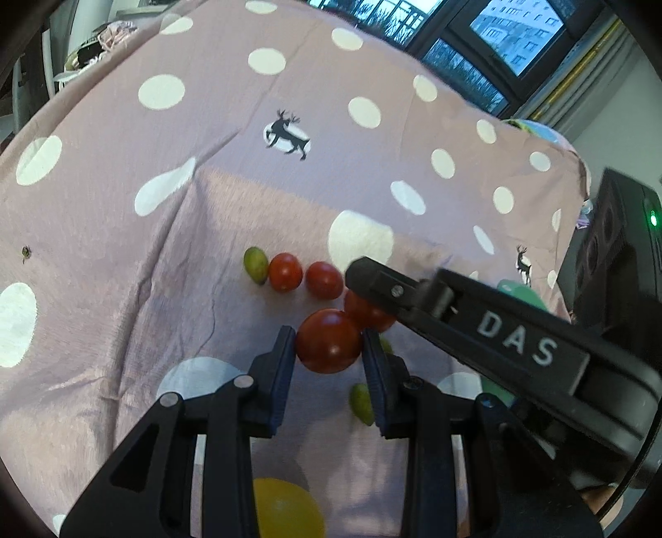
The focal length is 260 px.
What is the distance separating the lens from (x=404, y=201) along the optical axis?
0.35m

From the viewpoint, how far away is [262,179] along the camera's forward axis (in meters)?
0.23

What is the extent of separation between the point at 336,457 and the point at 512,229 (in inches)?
24.34

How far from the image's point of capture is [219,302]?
6.42 inches

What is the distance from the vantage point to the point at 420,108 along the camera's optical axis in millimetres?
427

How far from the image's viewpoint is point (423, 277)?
9.96 inches

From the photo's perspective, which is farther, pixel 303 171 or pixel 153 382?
pixel 303 171

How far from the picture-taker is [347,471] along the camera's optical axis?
133 millimetres

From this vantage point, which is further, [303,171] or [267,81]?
[267,81]

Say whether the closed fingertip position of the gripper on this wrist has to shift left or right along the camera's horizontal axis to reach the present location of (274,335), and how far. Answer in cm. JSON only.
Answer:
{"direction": "left", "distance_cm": 4.0}

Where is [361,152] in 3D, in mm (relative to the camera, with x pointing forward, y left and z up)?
(358, -45, 182)

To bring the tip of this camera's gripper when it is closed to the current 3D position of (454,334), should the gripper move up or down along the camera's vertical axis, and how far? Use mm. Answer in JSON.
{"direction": "up", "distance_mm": 20}

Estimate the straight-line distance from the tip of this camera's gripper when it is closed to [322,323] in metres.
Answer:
0.02

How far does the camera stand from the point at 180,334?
0.14m

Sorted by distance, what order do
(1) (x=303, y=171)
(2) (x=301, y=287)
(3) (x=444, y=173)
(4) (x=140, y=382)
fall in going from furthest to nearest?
(3) (x=444, y=173), (1) (x=303, y=171), (2) (x=301, y=287), (4) (x=140, y=382)

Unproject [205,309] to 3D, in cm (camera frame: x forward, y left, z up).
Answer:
(15.5, 8.5, -2.5)

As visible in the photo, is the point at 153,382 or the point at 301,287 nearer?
the point at 153,382

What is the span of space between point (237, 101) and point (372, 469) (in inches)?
17.03

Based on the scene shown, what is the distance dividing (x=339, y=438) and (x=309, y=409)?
0.03 m

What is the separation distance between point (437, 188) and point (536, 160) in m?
0.39

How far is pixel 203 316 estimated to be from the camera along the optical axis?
0.499 feet

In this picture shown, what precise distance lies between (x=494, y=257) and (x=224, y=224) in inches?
18.23

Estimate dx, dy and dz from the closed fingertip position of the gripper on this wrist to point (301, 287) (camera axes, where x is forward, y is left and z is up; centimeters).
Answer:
(6.9, 2.4, 2.2)

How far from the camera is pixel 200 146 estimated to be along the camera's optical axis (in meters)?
0.23

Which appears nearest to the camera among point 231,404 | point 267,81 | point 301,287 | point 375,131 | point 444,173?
point 231,404

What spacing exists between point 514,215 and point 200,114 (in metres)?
0.67

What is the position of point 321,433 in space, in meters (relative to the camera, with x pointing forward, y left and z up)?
(0.144, 0.007, -0.107)
